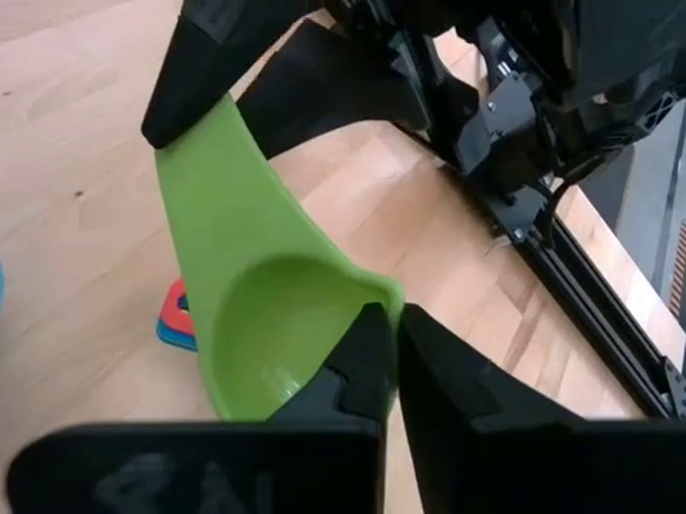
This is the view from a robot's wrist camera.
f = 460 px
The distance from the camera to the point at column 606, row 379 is 21.1 inches.
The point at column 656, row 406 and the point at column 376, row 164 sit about 17.6 inches from each other.
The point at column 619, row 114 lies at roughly 14.4 inches from the camera.
